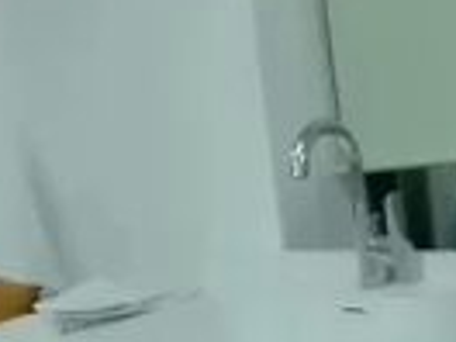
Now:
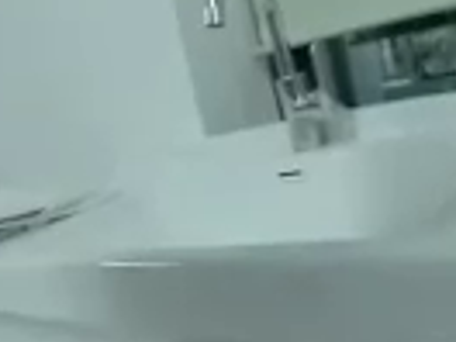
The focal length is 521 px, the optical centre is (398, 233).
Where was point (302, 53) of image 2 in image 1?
[382, 179]
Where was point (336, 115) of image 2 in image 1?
[405, 258]
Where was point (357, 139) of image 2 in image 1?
[423, 283]
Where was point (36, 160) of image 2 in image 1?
[124, 231]
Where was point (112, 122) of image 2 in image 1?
[198, 215]
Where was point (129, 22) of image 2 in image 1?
[224, 129]
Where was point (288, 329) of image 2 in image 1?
out of view
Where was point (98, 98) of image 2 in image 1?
[188, 190]
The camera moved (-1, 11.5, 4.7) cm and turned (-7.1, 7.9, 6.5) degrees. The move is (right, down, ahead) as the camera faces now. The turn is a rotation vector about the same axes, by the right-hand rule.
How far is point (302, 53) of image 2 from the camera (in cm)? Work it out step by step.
In image 1: (382, 179)
Lens distortion: too large to triangulate
Estimated depth ≈ 99.2 cm
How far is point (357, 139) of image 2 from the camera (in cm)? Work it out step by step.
In image 1: (423, 283)
Lens distortion: small
Without the rotation = (423, 283) rotated by (7.1, -7.9, -6.5) degrees = (353, 219)
Disparity in y = 219 − 139 = 80 px
Pixels from centre = 219 − 233 = -14 px
Depth = (focal length × move down − pixels from centre × move ahead) ÷ disparity = (521 × 11.5 − (-14) × 4.7) ÷ 80 = (5991.5 − (-65.8)) ÷ 80 = 6057.3 ÷ 80 = 75.7 cm
